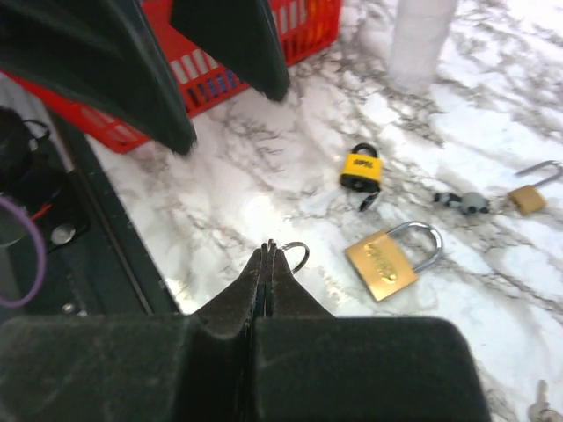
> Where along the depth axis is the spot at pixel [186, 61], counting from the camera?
That's 0.420 m.
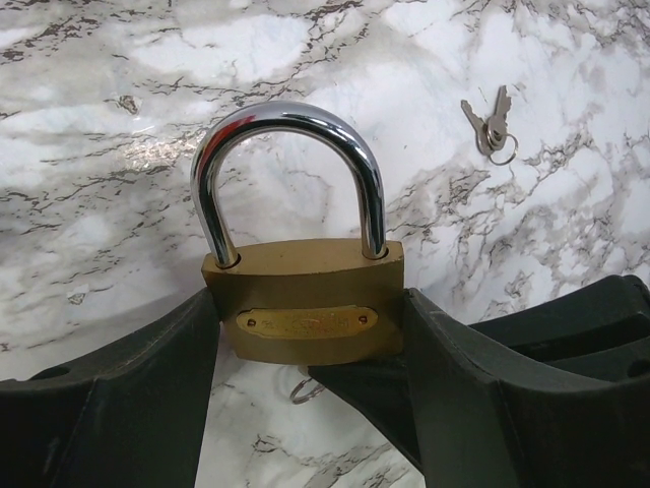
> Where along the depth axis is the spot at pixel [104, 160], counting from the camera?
That's 0.137 m.
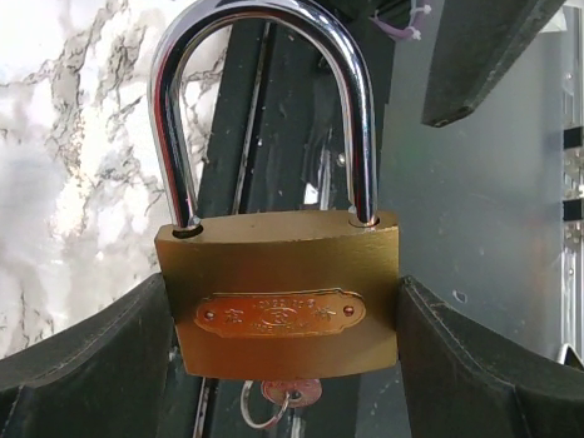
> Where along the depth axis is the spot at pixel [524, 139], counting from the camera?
That's 0.609 m.
